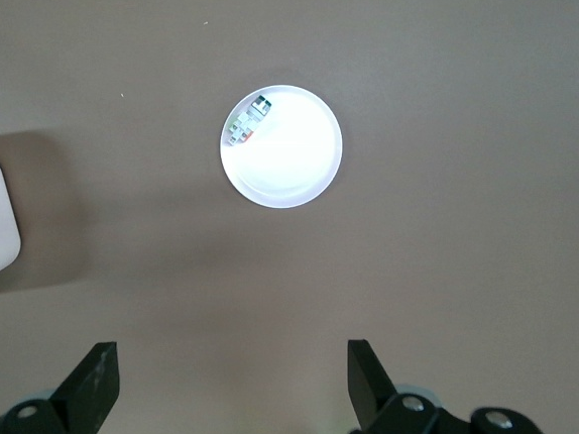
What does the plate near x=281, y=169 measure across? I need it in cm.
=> 18.3 centimeters.
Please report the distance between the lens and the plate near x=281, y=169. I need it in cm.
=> 60.8 centimeters.
